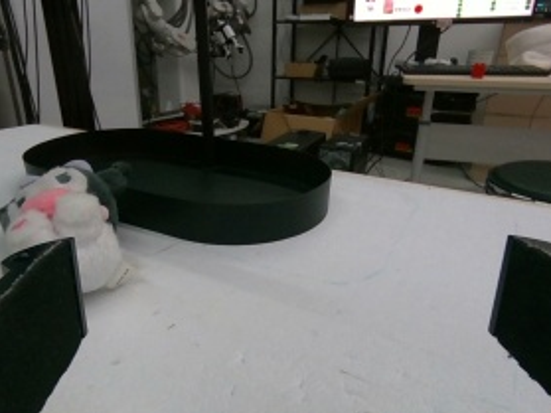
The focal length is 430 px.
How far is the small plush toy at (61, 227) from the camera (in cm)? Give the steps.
True size ≈ 5.2 cm
Edges: (5, 230), (115, 225)
Size in the image = √((115 − 5)² + (230 − 225)²) = 110 px
Distance from the camera = focal length × true size ÷ size in the image = 430 × 5.2 ÷ 110 = 20.3 cm
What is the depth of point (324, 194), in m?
0.318
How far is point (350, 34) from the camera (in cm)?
293.5
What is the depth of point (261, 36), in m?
3.186
